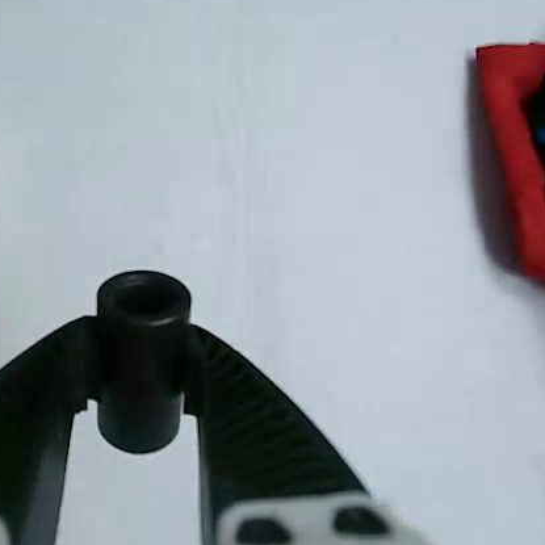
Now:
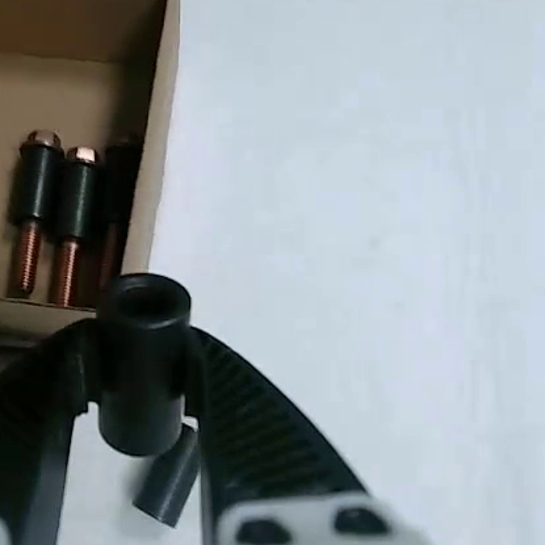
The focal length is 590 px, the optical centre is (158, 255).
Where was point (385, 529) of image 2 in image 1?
on the gripper
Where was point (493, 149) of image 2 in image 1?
[253, 152]
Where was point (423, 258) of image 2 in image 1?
[200, 257]
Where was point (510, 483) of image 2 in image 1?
hidden
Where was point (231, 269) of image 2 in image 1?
[37, 293]
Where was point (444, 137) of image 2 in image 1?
[213, 147]
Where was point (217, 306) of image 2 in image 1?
[26, 328]
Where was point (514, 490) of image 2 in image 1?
hidden
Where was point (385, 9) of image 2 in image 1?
[157, 33]
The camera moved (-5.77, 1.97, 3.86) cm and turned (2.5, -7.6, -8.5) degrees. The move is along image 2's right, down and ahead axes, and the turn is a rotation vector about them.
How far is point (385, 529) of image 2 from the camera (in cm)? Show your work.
Match in image 1: it moves with the camera, so can't triangulate
Depth by eye ≈ 7.7 cm
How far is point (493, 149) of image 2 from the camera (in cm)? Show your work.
Match in image 1: (253, 152)
Lens distortion: small
Corrected for the turn = (253, 152) rotated by (-2.5, 7.6, 8.5) degrees = (347, 197)
Disparity in x = 347 - 493 = -146 px
Pixels from centre = 347 - 158 = 189 px
Depth = (focal length * move right - pixels from centre * move ahead) / disparity = (590 * (-5.77) - 189 * 3.86) / (-146) = (-3404.3 - 729.54) / (-146) = -4133.84 / (-146) = 28.3 cm
